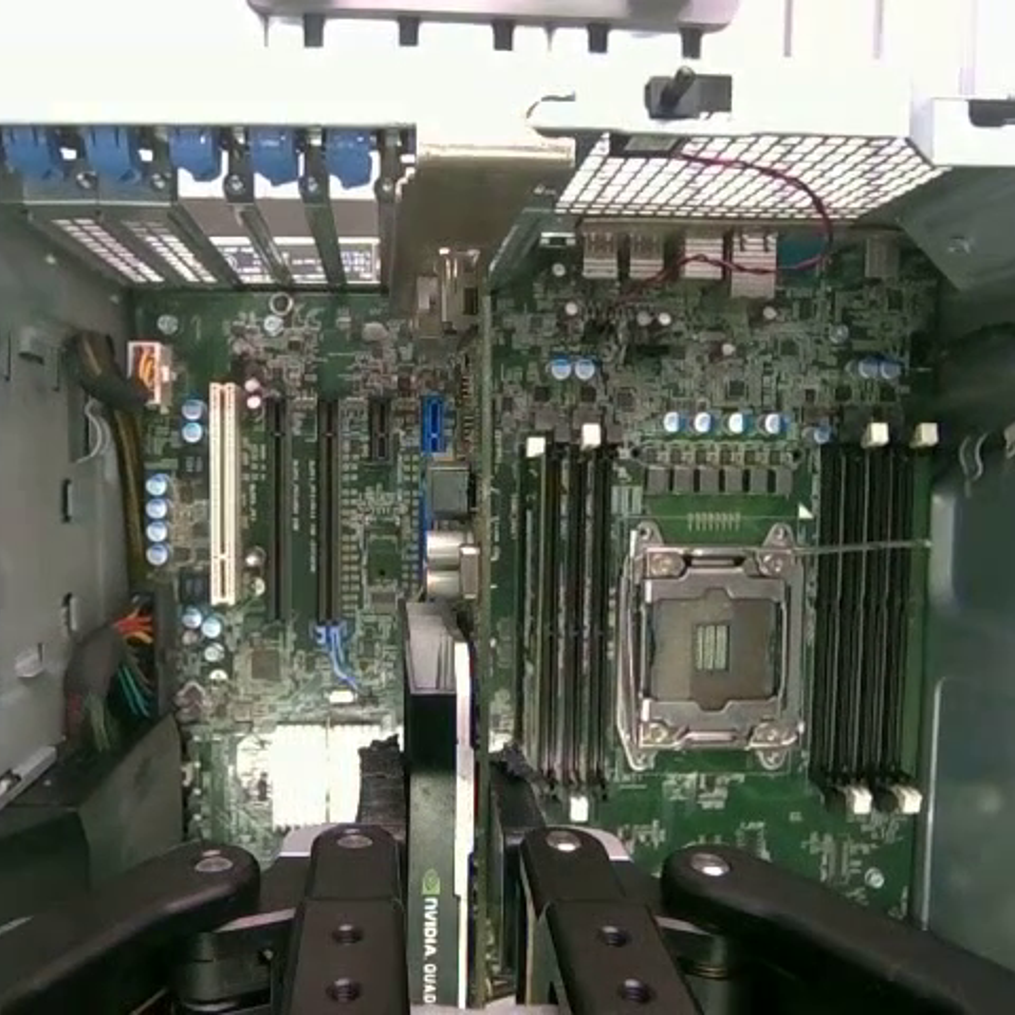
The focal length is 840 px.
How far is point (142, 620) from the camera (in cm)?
31.1
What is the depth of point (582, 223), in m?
0.299
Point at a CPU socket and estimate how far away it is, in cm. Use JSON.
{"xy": [709, 614], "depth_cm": 34.0}
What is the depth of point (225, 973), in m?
0.094
